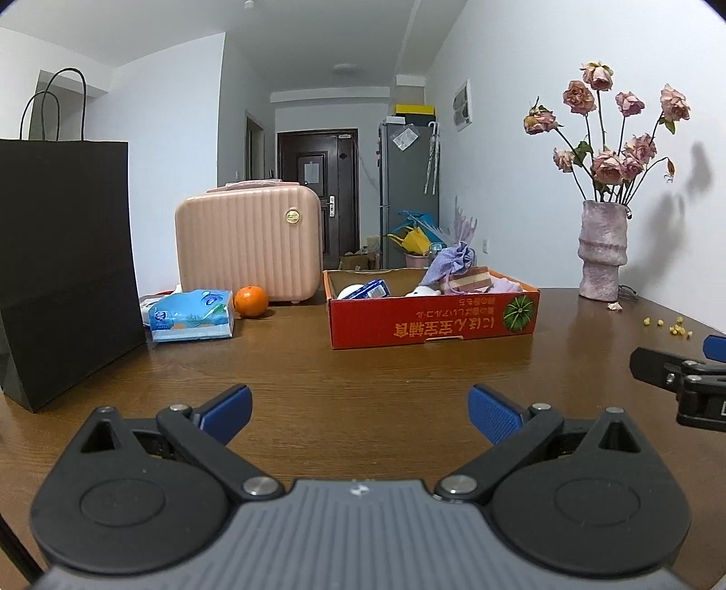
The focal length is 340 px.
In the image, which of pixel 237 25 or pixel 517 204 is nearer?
pixel 517 204

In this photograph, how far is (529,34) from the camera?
1.059m

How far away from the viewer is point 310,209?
62.9 centimetres

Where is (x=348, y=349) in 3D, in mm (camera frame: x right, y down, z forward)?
(-17, 63, 466)

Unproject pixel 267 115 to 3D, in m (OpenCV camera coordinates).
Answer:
(-1.263, -2.540, 3.956)

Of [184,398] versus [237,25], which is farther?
[237,25]

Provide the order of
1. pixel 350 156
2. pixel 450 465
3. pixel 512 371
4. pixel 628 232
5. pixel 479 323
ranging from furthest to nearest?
pixel 350 156
pixel 628 232
pixel 479 323
pixel 512 371
pixel 450 465

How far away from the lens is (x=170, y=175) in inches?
99.40

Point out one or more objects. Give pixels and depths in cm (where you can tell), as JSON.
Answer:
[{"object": "tissue pack", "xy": [193, 315], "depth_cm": 47.4}, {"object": "blue-and-white pack", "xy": [367, 289], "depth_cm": 46.2}, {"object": "orange", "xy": [251, 300], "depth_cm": 59.0}, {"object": "tall black bag", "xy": [63, 263]}, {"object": "pink case", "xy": [249, 245], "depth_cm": 63.6}, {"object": "purple pouch", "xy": [453, 263], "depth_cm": 50.8}]

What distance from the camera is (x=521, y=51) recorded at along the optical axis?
46.43 inches

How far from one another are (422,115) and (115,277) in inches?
129.70

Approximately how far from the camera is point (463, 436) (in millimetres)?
272

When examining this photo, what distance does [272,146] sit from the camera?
14.188ft

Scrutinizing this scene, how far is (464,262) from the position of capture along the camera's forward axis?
0.495 m

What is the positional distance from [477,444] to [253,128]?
426.3 centimetres

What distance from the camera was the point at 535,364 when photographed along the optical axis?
1.294 ft

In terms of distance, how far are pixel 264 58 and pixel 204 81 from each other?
991 millimetres

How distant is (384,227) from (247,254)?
268.0 centimetres
